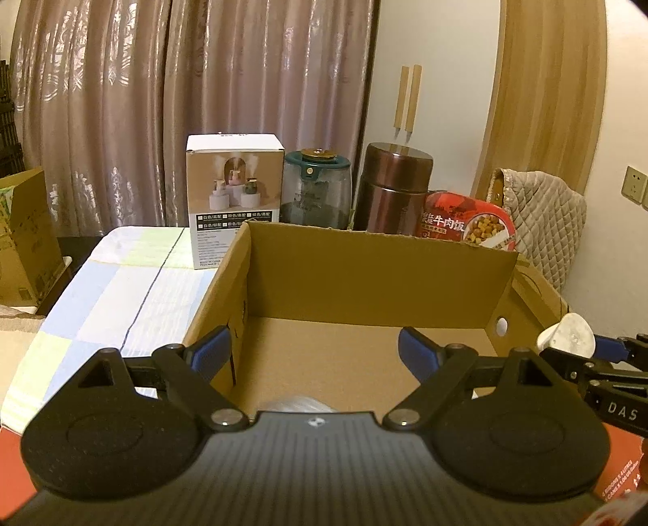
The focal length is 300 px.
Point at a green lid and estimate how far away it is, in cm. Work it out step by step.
Location: (294, 159)
Edge pixels: (291, 164), (350, 164)
Apparent size = 350 - 291 = 59 px
True size ≈ 8.8 cm
Distance = focal length × true size / apparent size = 300 × 8.8 / 59 = 44.7 cm
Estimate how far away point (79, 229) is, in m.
1.252
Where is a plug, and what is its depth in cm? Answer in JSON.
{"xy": [567, 336], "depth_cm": 16.2}
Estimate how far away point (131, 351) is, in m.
0.284
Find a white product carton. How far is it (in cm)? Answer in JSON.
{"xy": [233, 198], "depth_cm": 39.5}
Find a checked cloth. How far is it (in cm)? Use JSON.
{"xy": [114, 291], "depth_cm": 35.9}
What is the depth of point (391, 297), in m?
0.345
